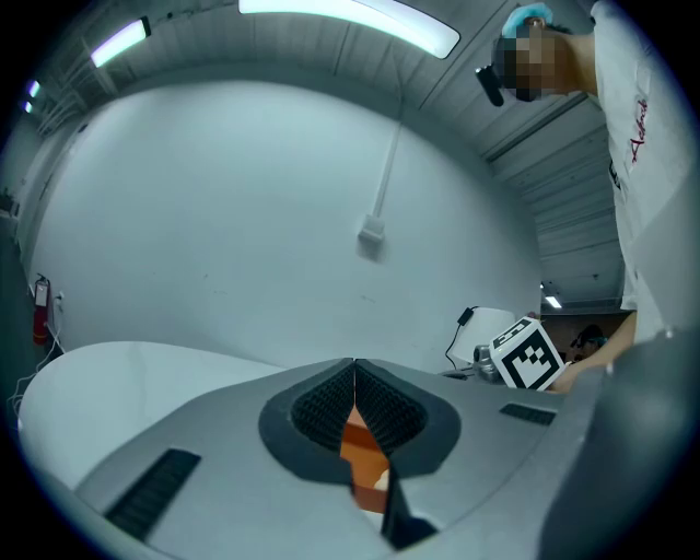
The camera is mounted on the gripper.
### Depth to the surface at (327, 211), please.
61.0cm.

### Depth to the surface at (457, 148), please.
98.2cm.

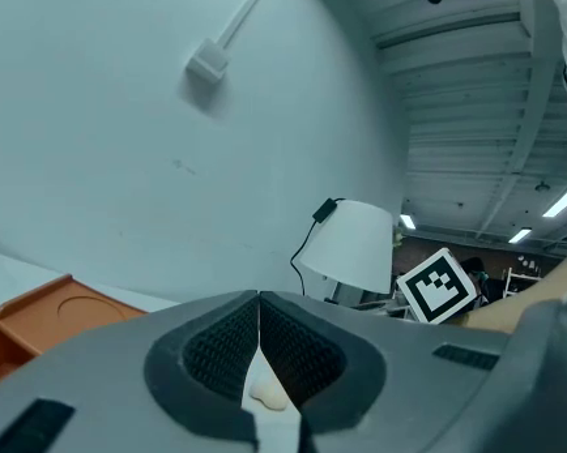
### Depth to the surface at (109, 307), please.
19.7cm.

### Depth to the surface at (387, 47), please.
111.0cm.

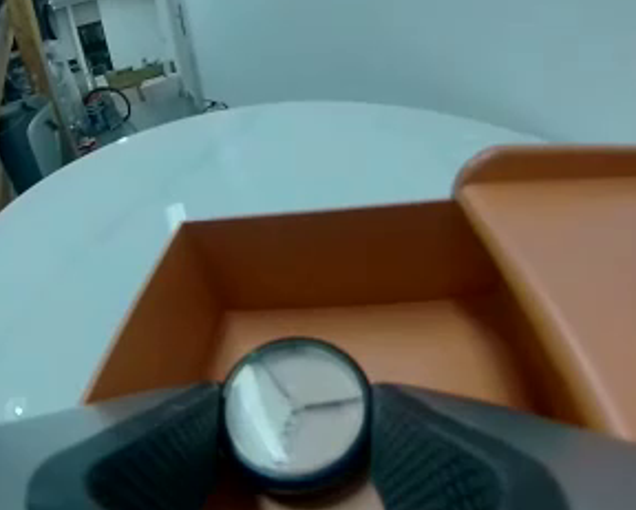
### Depth to the surface at (138, 113), please.
344.8cm.

### Depth to the surface at (407, 305), please.
15.6cm.

